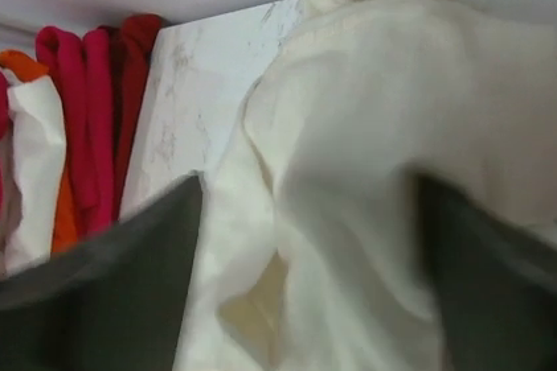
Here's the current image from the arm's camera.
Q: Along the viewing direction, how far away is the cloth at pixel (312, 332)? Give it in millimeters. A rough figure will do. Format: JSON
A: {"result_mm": 146}
